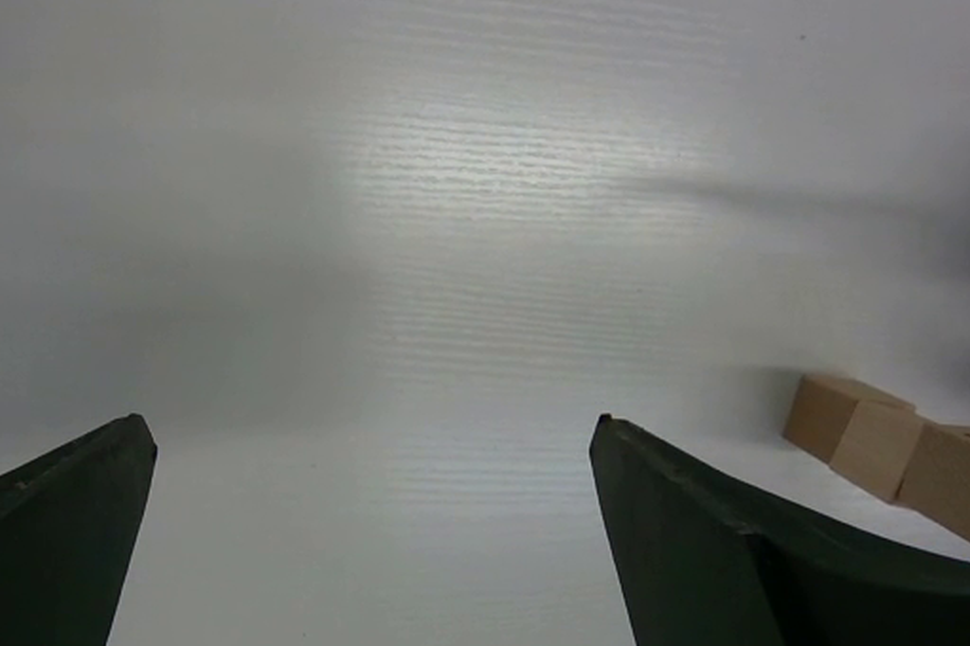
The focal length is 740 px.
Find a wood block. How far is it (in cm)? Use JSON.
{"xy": [880, 436], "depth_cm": 26.7}
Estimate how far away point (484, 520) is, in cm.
29.3
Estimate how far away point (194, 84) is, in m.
0.229
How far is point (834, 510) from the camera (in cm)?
32.9
